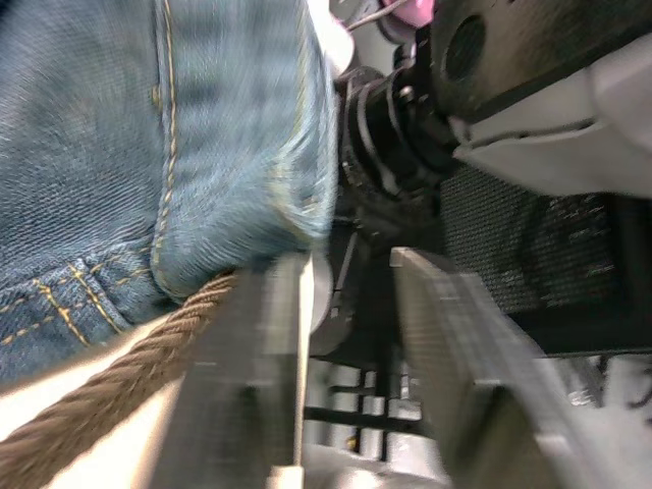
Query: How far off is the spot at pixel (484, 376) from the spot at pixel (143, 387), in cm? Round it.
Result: ~6 cm
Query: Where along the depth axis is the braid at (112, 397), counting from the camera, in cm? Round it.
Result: ~7 cm
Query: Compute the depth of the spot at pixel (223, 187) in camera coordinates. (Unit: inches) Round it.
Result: ~4 in
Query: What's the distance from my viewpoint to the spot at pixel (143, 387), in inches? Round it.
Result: ~3 in
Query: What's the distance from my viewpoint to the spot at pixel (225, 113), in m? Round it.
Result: ~0.11 m
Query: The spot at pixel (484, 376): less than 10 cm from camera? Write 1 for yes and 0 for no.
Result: 1
